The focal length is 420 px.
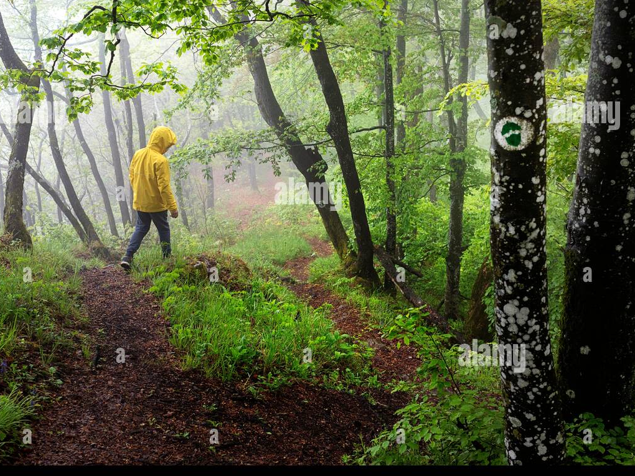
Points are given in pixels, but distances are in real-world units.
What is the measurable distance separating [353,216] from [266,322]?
3492 mm

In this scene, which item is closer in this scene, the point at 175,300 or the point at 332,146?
the point at 175,300

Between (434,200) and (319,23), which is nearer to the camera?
(319,23)

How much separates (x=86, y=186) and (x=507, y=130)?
28831 mm

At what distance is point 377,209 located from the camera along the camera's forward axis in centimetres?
923

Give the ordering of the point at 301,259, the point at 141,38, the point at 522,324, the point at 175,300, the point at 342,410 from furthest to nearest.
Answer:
the point at 141,38, the point at 301,259, the point at 175,300, the point at 342,410, the point at 522,324

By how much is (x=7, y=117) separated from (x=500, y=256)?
4159 centimetres

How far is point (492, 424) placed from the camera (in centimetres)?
318

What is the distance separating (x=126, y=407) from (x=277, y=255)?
9.05 m

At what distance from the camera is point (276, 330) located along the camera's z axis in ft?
17.4

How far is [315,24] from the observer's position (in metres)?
6.02

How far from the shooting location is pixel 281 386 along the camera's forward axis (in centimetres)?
447

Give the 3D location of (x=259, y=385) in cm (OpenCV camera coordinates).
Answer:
(-60, 152, 437)

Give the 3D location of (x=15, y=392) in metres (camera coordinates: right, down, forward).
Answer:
(-2.35, 1.20, 3.25)

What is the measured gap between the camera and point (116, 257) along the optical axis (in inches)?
475

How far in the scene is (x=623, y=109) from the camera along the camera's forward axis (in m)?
2.80

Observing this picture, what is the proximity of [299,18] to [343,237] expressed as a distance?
5569 millimetres

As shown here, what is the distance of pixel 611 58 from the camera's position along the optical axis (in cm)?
280

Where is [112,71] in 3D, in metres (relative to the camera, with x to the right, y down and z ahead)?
(-12.03, -9.82, 24.07)

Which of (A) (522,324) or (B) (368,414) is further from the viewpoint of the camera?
(B) (368,414)

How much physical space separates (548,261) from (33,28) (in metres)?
17.7

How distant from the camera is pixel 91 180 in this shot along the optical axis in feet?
120

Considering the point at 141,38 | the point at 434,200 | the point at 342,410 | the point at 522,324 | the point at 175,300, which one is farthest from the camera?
the point at 141,38
